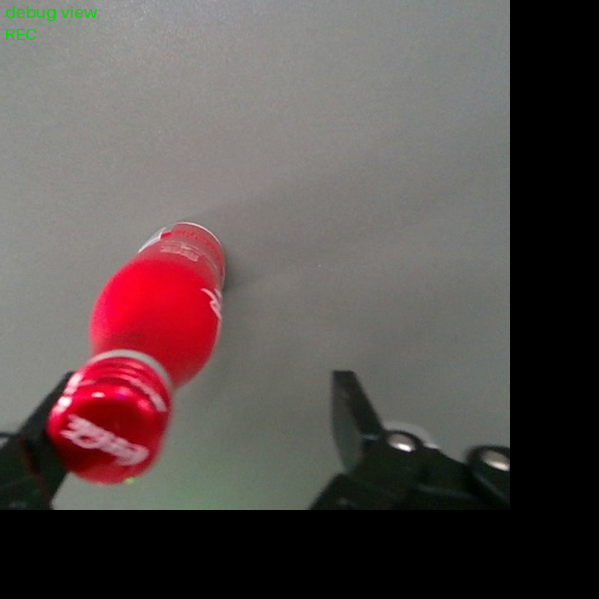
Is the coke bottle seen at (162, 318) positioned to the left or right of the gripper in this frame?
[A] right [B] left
[B] left
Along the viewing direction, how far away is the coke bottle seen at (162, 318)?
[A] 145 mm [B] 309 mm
[A] 145 mm
